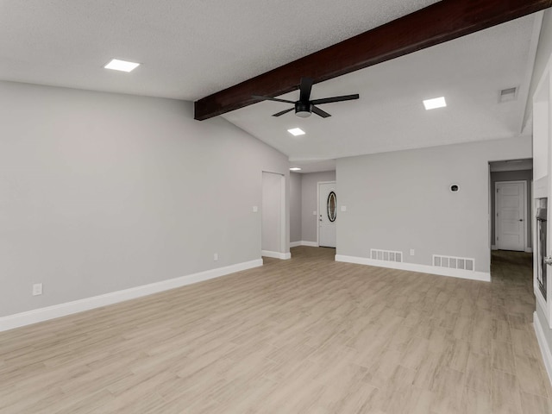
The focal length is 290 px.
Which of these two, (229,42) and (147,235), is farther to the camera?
(147,235)

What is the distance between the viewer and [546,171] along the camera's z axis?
225 cm

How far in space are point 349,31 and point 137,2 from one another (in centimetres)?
180

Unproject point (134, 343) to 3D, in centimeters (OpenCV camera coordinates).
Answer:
(-137, 133, 283)

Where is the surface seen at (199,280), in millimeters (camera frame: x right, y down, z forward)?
(-1323, 1278, 5043)

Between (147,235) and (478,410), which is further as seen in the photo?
(147,235)

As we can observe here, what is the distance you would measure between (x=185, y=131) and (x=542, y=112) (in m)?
4.51

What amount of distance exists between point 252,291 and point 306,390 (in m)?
2.49

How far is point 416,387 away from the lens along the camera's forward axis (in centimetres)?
214

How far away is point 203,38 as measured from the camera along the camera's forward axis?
8.85ft

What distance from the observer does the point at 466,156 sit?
17.5ft

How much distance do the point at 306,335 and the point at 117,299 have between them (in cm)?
270

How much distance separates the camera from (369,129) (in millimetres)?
5125

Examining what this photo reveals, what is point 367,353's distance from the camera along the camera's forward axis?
263 centimetres

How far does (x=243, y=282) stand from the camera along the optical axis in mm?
5020

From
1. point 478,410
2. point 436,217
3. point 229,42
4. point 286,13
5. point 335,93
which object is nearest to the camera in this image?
point 478,410

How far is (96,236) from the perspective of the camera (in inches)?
150

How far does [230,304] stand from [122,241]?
1753 millimetres

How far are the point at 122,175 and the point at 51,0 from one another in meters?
2.41

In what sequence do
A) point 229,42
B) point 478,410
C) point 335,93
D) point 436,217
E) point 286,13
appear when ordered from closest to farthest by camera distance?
point 478,410 < point 286,13 < point 229,42 < point 335,93 < point 436,217

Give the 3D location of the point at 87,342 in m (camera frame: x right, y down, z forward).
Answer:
(-1.86, 1.34, 2.87)

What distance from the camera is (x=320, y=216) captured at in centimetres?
908

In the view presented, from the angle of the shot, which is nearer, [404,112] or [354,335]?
[354,335]
